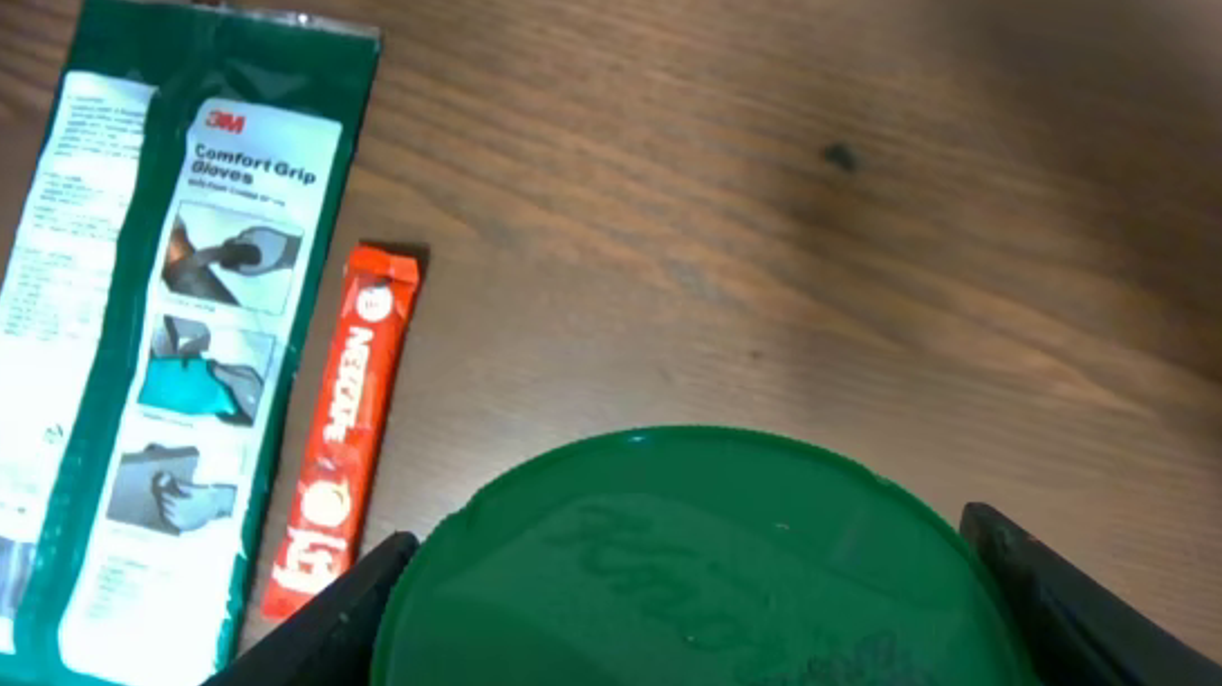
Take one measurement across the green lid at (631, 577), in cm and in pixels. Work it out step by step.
Actual size ≈ 6.1 cm
Endpoints: (404, 577), (983, 577)
Size in the image = 983 − 404 = 579 px
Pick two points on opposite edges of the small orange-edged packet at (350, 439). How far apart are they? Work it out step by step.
Actual size ≈ 2.8 cm
Endpoints: (310, 429), (377, 446)
Size in the image = √((377 − 310)² + (446 − 429)²) = 69 px
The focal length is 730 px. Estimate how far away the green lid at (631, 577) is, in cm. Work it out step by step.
Distance from the camera = focal length × actual size ÷ size in the image = 730 × 6.1 ÷ 579 = 7.7 cm
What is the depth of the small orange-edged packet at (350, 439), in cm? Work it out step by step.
Distance from the camera = focal length × actual size ÷ size in the image = 730 × 2.8 ÷ 69 = 29.6 cm
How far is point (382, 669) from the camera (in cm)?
6.8
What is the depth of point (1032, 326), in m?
0.297
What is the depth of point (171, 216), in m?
0.299
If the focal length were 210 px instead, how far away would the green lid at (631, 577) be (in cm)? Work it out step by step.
Distance from the camera = focal length × actual size ÷ size in the image = 210 × 6.1 ÷ 579 = 2.2 cm
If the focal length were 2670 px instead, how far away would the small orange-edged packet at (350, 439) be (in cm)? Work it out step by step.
Distance from the camera = focal length × actual size ÷ size in the image = 2670 × 2.8 ÷ 69 = 108.3 cm
